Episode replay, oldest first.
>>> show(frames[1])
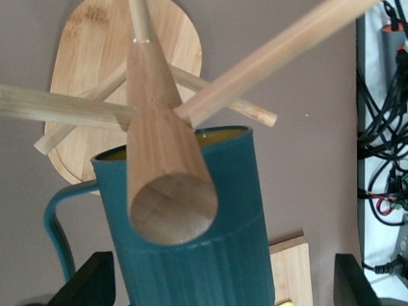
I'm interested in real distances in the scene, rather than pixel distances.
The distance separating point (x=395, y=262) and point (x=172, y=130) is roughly 0.603 metres.
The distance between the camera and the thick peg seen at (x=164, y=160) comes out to 0.103 metres.
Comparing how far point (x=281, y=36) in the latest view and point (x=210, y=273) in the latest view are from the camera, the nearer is point (x=281, y=36) in the latest view.
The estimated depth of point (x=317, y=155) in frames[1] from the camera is 0.467 metres.
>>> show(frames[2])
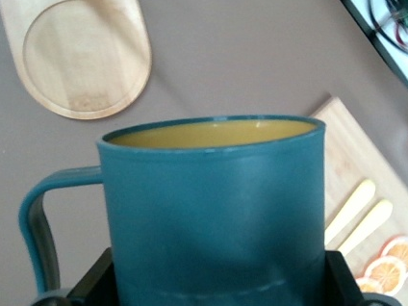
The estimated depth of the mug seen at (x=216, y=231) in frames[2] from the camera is 0.102 metres.
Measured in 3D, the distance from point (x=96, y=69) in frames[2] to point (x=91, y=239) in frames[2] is 0.192 metres.
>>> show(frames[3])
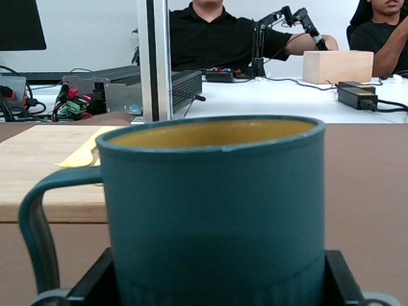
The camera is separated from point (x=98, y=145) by 0.116 metres.
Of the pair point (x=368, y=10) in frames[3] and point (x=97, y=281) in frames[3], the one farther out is point (x=368, y=10) in frames[3].
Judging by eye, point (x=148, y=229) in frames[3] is 0.106 metres from the camera.
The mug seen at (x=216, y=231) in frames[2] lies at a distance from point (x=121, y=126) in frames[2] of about 0.348 metres.
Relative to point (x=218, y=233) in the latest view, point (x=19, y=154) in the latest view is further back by 0.320 metres.
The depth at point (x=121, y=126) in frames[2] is 0.433 metres.
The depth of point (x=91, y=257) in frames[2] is 0.446 metres.
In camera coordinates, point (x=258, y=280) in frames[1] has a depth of 0.179 metres.
